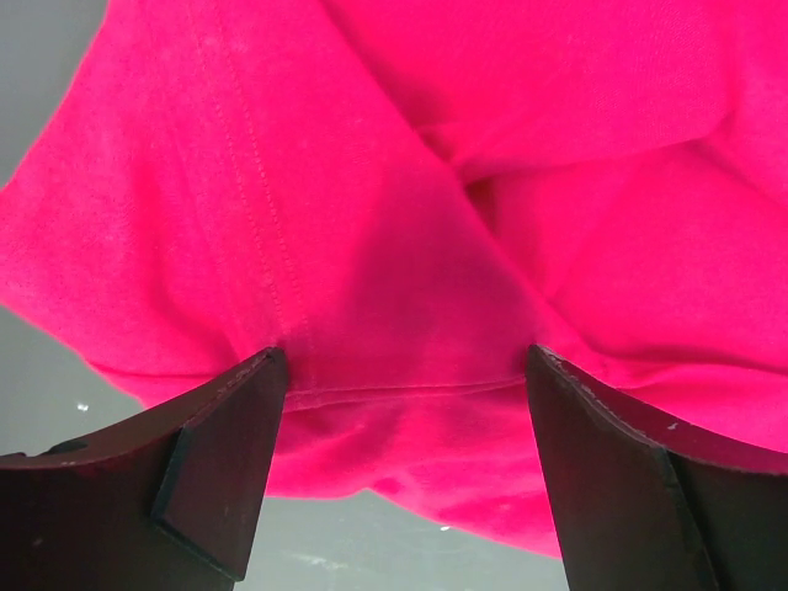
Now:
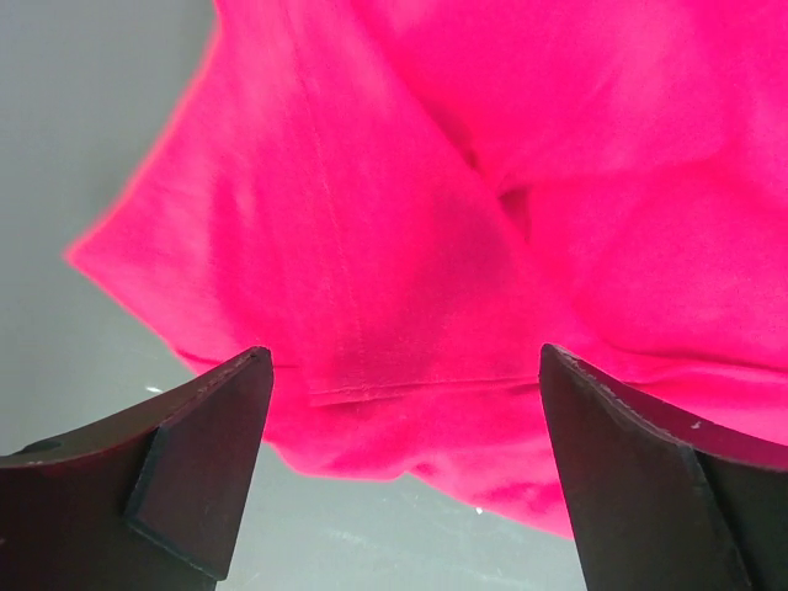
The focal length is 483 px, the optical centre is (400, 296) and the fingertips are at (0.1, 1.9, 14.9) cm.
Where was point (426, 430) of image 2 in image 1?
[388, 440]
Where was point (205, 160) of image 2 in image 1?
[113, 135]
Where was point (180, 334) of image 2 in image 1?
[95, 344]
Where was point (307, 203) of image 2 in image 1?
[240, 188]
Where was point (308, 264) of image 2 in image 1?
[245, 258]
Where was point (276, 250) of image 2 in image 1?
[207, 243]
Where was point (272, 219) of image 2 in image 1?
[200, 207]
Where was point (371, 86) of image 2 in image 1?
[308, 51]
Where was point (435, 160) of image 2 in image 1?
[387, 140]
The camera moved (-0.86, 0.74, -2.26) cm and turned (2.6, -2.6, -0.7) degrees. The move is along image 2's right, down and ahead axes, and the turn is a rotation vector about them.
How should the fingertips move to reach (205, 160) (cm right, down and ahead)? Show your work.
In image 1: (113, 135)
Lens distortion: small
With the camera's turn undone = (113, 135) rotated by (-2.6, 2.6, 0.7) degrees = (147, 159)
Disparity in x = 147 − 205 = -58 px
Pixels from centre = 147 − 400 = -253 px
Depth = (focal length × move right − pixels from centre × move ahead) ÷ disparity = (483 × (-0.86) − (-253) × (-2.26)) ÷ (-58) = (-415.38 − 571.78) ÷ (-58) = -987.16 ÷ (-58) = 17.0 cm
Right of the camera = (x − centre x) × depth ÷ focal length = (205 − 400) × 17.0 ÷ 483 = -6.9 cm
Down from the camera = (y − centre y) × depth ÷ focal length = (160 − 296) × 17.0 ÷ 483 = -4.8 cm
Offset = (right, down, depth) − fingertips = (-6.9, -4.8, 17.0) − (0.1, 1.9, 14.9) = (-7.0, -6.7, 2.1) cm
Between the fingers? no
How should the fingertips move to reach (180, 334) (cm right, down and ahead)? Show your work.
In image 1: (95, 344)
Lens distortion: small
With the camera's turn undone = (95, 344) rotated by (-2.6, 2.6, 0.7) degrees = (123, 361)
Disparity in x = 123 − 180 = -57 px
Pixels from centre = 123 − 400 = -277 px
Depth = (focal length × move right − pixels from centre × move ahead) ÷ disparity = (483 × (-0.86) − (-277) × (-2.26)) ÷ (-57) = (-415.38 − 626.02) ÷ (-57) = -1041.4 ÷ (-57) = 18.3 cm
Right of the camera = (x − centre x) × depth ÷ focal length = (180 − 400) × 18.3 ÷ 483 = -8.3 cm
Down from the camera = (y − centre y) × depth ÷ focal length = (334 − 296) × 18.3 ÷ 483 = 1.4 cm
Offset = (right, down, depth) − fingertips = (-8.3, 1.4, 18.3) − (0.1, 1.9, 14.9) = (-8.4, -0.5, 3.4) cm
Between the fingers? no
